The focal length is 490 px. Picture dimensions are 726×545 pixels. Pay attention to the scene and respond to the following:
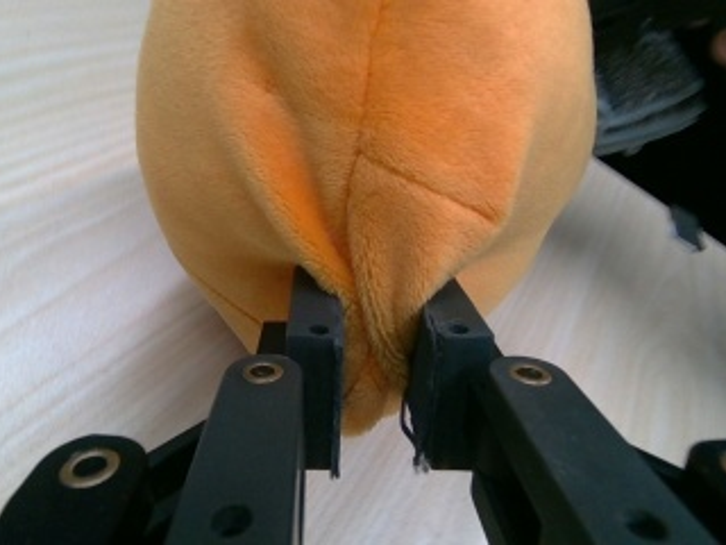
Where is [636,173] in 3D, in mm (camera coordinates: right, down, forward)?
(223, -81, 420)

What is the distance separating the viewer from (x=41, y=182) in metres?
0.166

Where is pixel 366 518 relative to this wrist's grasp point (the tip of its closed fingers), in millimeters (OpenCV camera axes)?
(0, 62, 26)

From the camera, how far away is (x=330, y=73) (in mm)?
77

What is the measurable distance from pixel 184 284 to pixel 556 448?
0.136m

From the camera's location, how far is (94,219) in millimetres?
166

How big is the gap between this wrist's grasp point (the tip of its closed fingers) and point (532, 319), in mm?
140

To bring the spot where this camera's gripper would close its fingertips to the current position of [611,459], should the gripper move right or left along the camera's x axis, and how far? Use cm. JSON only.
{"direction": "right", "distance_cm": 2.6}

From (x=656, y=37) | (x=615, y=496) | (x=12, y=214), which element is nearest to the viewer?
(x=615, y=496)

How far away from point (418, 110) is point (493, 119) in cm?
1.2

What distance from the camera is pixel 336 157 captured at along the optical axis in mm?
78

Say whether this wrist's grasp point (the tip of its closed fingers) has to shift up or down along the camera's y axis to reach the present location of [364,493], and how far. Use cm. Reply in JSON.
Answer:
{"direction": "down", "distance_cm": 5.7}

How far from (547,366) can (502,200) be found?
0.087ft

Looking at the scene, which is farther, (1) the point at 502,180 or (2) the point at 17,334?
(2) the point at 17,334

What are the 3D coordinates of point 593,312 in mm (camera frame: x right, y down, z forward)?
(115, 20, 255)

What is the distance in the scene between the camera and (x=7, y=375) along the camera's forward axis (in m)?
0.122

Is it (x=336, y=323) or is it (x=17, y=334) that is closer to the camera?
(x=336, y=323)

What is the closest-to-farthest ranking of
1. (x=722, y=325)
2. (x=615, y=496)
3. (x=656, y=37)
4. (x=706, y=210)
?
1. (x=615, y=496)
2. (x=656, y=37)
3. (x=722, y=325)
4. (x=706, y=210)

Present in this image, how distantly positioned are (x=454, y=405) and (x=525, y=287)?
7.02 inches

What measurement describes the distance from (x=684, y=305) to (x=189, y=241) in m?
0.299

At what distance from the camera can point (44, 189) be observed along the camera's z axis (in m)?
0.165

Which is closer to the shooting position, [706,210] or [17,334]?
[17,334]

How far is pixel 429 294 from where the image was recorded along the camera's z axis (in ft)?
0.279

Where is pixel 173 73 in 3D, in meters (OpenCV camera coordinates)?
(-0.031, -0.032, 0.078)

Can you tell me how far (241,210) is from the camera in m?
0.085

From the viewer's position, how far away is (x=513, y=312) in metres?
0.228

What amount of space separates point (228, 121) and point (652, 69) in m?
0.209
